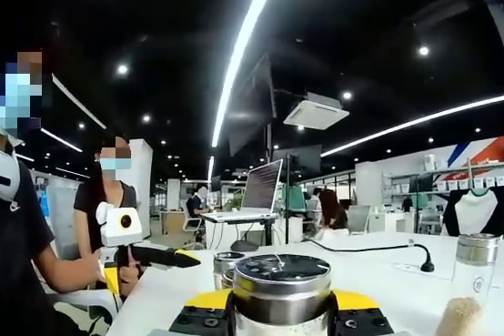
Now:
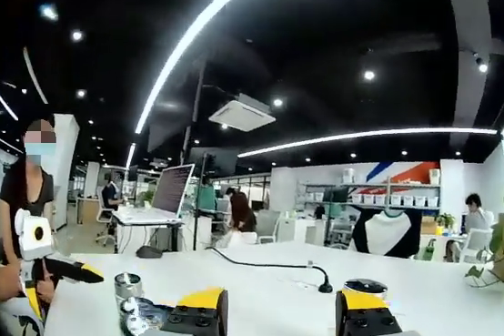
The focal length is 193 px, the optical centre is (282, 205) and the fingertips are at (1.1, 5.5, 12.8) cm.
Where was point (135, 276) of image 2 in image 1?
[236, 254]
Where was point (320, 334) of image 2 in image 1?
[428, 312]
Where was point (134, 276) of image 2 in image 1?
[235, 254]
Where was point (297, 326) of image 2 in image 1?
[404, 303]
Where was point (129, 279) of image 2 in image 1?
[231, 255]
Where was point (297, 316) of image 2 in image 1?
[404, 294]
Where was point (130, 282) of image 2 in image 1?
[232, 258]
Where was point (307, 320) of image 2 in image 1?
[413, 298]
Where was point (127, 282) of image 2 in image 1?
[229, 258]
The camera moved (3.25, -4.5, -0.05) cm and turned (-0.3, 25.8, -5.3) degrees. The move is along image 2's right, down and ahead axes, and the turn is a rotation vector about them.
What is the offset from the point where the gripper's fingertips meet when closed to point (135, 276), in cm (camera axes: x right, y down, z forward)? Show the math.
In image 1: (236, 254)
Lens distortion: too large to triangulate
Depth ≈ 19.9 cm
Right of the camera ≈ -20.8 cm
Down from the camera ≈ 10.1 cm
Offset = (right, down, depth) − fingertips = (-20.8, 10.1, 19.9) − (1.1, 5.5, 12.8) = (-21.9, 4.6, 7.1) cm
Between the fingers? no
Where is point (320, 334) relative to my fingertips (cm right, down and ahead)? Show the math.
In image 1: (428, 312)
Lens distortion: too large to triangulate
Depth ≈ 25.7 cm
Right of the camera ≈ 6.3 cm
Down from the camera ≈ 21.1 cm
Offset = (right, down, depth) − fingertips = (6.3, 21.1, 25.7) − (1.1, 5.5, 12.8) = (5.2, 15.6, 12.9) cm
Between the fingers? no
